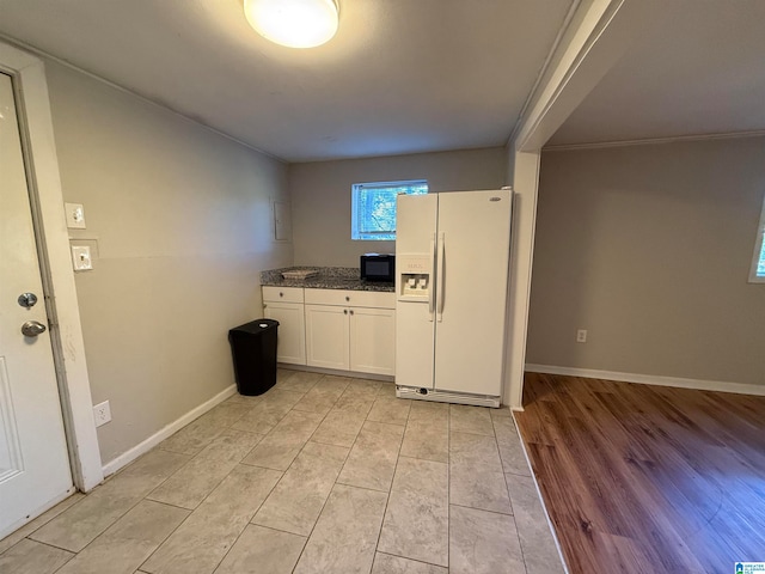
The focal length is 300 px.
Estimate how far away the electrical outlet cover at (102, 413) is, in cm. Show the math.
Edges: (100, 402), (104, 425)
Physical size ≈ 12.9 cm
Size in the image = √((104 - 100)² + (425 - 402)²) = 23 px
Depth = focal length × physical size / size in the image = 300 × 12.9 / 23 = 168.3 cm
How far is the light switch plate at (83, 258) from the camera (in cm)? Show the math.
Edges: (82, 245), (82, 271)
Physical size ≈ 13.4 cm
Size in the image = 271 - 245 = 26 px
Depth = focal length × physical size / size in the image = 300 × 13.4 / 26 = 154.6 cm
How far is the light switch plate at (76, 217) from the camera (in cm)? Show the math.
Edges: (75, 203), (75, 229)
Physical size ≈ 13.4 cm
Size in the image = 229 - 203 = 26 px
Depth = focal length × physical size / size in the image = 300 × 13.4 / 26 = 154.6 cm
